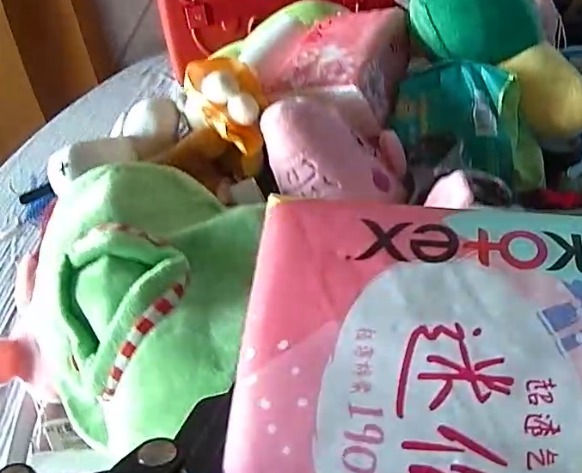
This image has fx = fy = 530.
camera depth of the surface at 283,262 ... 10.0cm
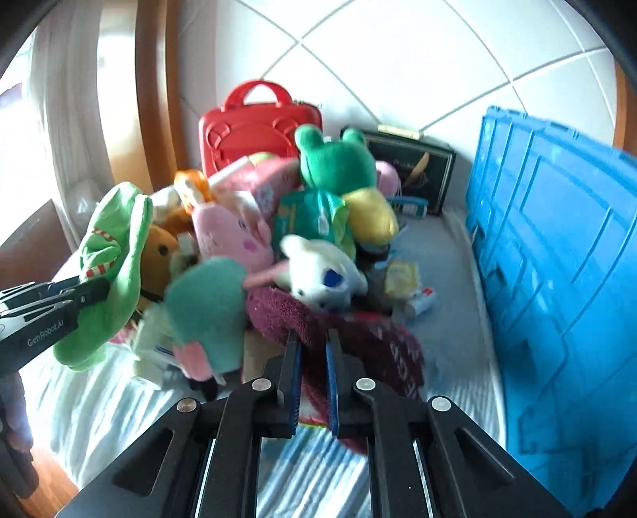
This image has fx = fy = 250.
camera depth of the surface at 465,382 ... 23.6cm
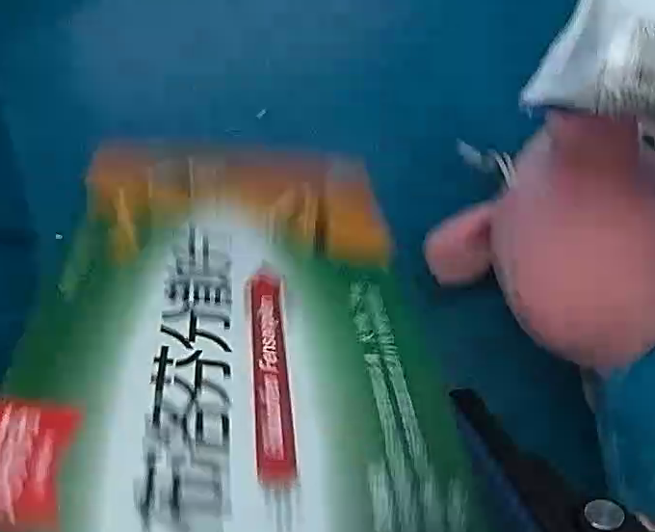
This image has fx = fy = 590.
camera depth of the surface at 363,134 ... 23.1cm
